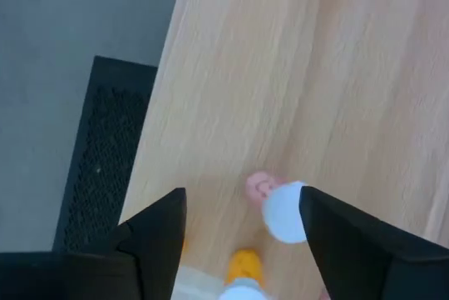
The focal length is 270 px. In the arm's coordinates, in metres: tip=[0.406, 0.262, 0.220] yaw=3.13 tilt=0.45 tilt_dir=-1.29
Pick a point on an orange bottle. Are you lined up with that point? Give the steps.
Orange bottle: pixel (243, 268)
Spot straight below the gripper: (248, 190)
Gap right in the image ≈ -0.002 m
Gap up in the image ≈ -0.045 m
Image right, in the arm's axes = (cos(yaw), sin(yaw)) = (cos(3.13), sin(3.13)) = (-1.000, 0.012)
Image up, in the arm's axes = (-sin(yaw), cos(yaw)) = (-0.012, -1.000)
Move = gap right · image right + gap up · image up = -0.002 · (-1.000, 0.012) + (-0.045) · (-0.012, -1.000) = (0.003, 0.045) m
Target = tip + move = (0.406, 0.262) + (0.003, 0.045) = (0.409, 0.307) m
Distance to move = √(0.003² + 0.045²) = 0.045 m
Lined up (within 0.02 m)? 0.045 ≥ 0.02, so no
